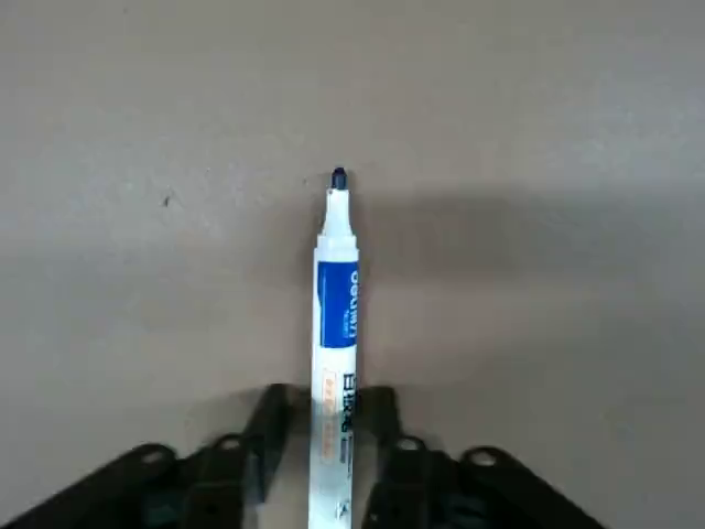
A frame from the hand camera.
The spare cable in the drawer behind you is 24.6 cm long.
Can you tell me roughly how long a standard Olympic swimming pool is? A standard Olympic swimming pool is 50 metres long.
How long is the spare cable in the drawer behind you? The spare cable is 24.6 cm long.
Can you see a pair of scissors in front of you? No, there are no scissors in view.
What is the depth value of the marker at column 334, row 331, in inches? Roughly is fine. Reply in plain English. I'd estimate 5 inches.
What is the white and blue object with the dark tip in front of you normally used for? It is normally used for writing or drawing.
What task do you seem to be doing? Gripping a marker
